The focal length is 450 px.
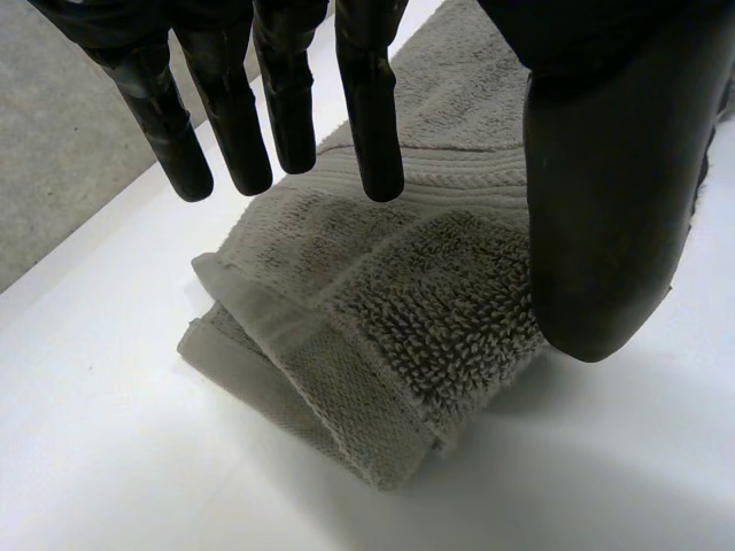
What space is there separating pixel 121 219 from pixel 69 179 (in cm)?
13.2

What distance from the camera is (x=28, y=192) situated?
0.534 m

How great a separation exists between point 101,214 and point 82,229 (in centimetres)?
3.0

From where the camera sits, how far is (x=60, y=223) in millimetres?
561

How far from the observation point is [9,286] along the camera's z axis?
0.539m

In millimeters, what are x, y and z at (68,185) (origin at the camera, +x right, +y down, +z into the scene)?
(-376, -118, 560)

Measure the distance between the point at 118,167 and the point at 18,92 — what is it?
0.411 ft

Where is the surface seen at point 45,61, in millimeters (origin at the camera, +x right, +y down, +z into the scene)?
(-378, -256, 523)

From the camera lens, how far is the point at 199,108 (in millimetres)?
645

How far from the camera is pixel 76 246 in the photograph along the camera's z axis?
1.662 ft

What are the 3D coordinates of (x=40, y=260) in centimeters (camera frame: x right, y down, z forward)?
(-40.4, -2.4, 55.0)

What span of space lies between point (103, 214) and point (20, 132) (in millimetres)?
125

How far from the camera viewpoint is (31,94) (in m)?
0.520

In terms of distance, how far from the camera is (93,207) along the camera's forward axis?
1.909 feet

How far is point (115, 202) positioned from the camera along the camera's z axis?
564 mm

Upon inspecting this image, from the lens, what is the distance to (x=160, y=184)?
523mm

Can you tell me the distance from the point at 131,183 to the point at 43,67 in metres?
0.156
